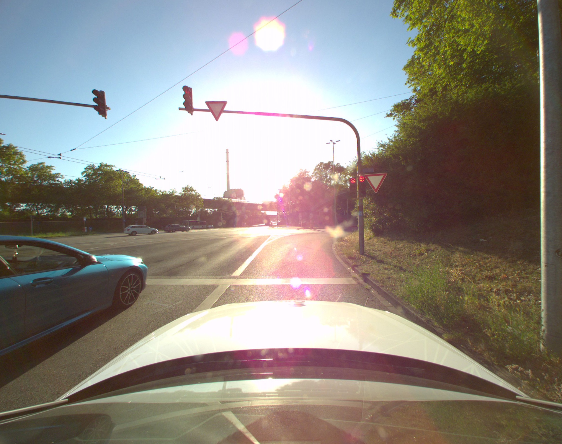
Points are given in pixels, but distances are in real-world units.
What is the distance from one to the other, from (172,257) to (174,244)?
249 inches

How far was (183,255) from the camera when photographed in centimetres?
989

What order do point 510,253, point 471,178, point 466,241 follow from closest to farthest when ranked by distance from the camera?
point 510,253
point 466,241
point 471,178

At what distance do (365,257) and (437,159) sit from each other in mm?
4727

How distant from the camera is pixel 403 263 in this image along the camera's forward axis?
6285 mm

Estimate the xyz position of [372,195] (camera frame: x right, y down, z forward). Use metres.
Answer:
(4.50, -1.26, 10.81)

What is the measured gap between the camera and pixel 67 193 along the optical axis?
60.7 meters

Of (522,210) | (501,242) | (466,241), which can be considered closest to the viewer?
(501,242)

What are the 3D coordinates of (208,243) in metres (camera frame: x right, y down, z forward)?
(-5.45, 1.61, 14.93)

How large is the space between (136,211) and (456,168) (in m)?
70.7

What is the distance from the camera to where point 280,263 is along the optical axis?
7439 millimetres

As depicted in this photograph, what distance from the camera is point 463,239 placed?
252 inches

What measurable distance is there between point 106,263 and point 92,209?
74.3 meters

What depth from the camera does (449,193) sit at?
25.7 ft

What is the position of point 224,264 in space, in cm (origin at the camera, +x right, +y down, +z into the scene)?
(-215, 153, 747)

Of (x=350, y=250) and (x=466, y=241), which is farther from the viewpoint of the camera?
(x=350, y=250)

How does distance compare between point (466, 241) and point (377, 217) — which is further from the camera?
point (377, 217)

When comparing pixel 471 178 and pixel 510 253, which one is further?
pixel 471 178

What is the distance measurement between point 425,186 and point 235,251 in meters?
9.20

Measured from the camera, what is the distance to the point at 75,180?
61.7m

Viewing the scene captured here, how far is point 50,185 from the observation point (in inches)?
2064

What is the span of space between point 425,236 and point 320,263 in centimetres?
443

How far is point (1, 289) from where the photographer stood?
6.76ft
